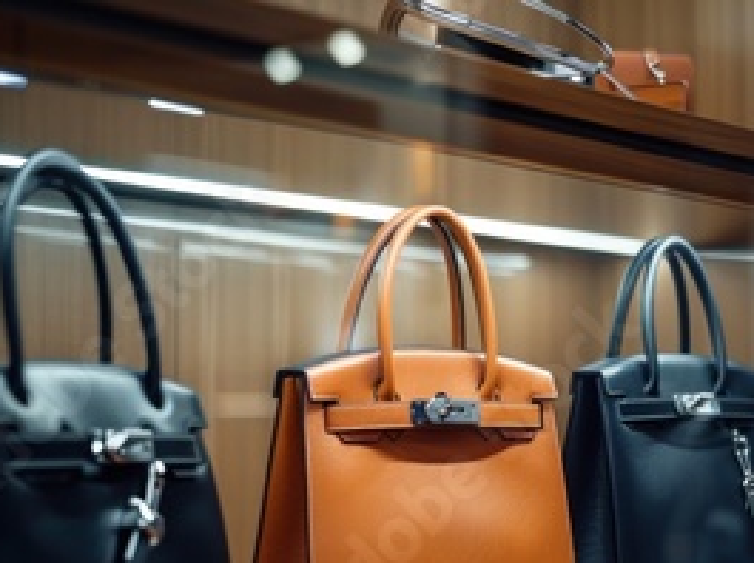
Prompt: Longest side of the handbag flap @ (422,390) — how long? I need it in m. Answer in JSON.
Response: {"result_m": 0.21}

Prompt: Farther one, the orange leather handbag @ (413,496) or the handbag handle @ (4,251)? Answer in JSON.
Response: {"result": "orange leather handbag"}

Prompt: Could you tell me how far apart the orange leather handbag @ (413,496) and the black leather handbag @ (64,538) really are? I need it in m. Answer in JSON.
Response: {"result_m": 0.31}

